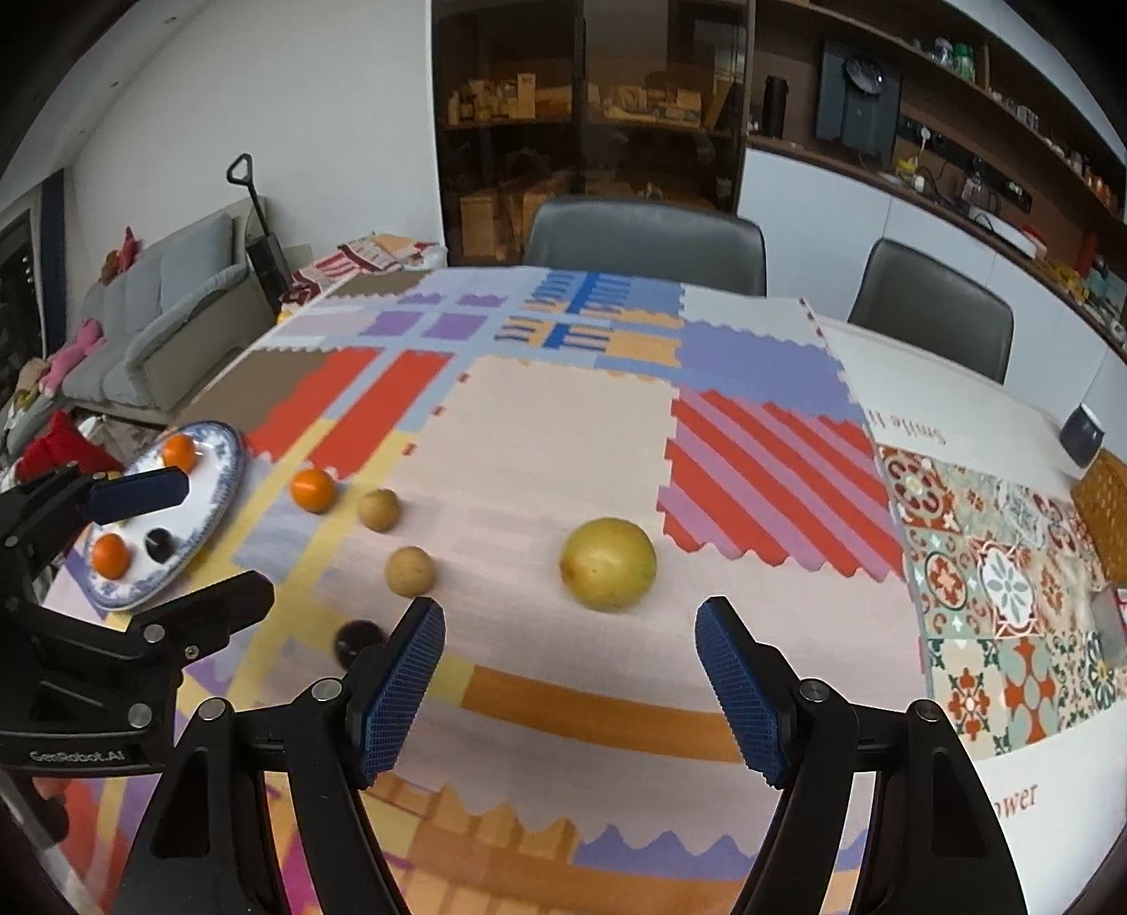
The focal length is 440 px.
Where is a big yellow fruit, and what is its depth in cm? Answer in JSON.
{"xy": [608, 564], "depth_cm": 19.8}
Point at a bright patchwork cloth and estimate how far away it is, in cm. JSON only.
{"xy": [550, 437], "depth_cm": 32.2}
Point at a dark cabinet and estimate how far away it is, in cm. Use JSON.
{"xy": [585, 120], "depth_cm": 83.2}
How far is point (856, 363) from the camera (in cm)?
42.8
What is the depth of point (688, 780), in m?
0.163
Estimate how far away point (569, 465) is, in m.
0.301
